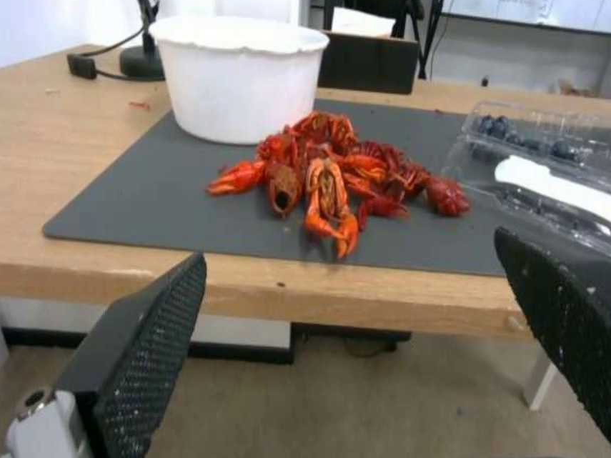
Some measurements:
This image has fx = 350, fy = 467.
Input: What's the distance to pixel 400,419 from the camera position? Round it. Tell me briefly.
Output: Maybe 108 cm.
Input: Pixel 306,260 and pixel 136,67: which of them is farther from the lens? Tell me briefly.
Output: It would be pixel 136,67.
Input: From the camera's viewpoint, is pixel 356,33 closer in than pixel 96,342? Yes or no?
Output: No.
